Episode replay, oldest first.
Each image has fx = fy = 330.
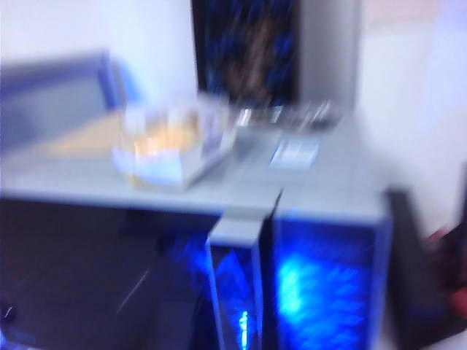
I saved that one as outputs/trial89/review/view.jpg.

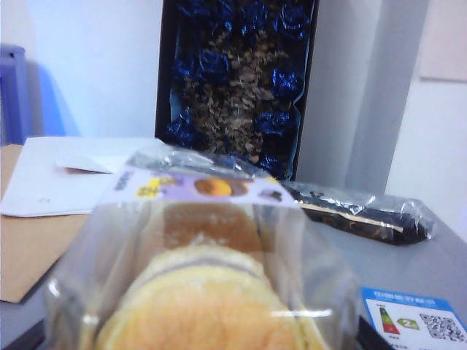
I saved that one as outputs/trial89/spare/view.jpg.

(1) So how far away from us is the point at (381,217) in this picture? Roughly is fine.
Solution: About 233 mm.
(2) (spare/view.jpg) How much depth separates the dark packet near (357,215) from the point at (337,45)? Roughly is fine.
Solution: I'd say 322 mm.
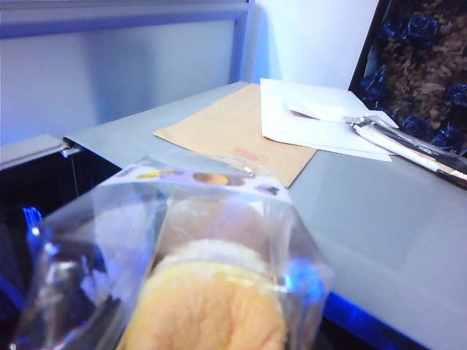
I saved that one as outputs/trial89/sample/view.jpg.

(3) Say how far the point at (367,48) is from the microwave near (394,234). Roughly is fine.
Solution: Approximately 406 mm.
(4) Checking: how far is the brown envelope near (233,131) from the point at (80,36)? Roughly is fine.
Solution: About 261 mm apart.
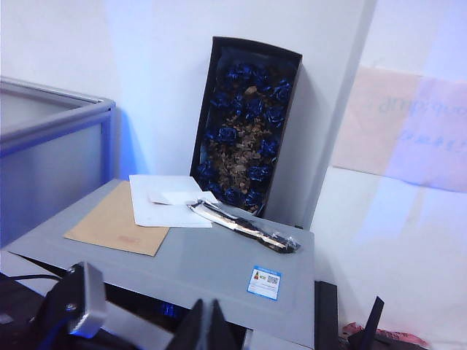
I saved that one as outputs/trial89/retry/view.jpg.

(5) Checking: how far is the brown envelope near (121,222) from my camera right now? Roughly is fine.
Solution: The depth is 578 mm.
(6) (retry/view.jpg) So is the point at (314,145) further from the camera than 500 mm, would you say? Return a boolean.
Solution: true
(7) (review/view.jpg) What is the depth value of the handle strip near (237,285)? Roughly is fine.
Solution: The depth is 246 mm.
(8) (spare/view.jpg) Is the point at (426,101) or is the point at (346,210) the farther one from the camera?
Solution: Farther: the point at (426,101)
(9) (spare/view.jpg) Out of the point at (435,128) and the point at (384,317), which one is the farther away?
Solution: I think the point at (435,128).
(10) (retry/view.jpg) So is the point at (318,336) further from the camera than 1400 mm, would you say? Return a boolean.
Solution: false
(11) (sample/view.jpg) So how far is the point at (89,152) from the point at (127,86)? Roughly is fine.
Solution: 282 mm or so.
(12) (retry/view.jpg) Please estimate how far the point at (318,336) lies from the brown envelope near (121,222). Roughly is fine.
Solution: It comes to 449 mm.
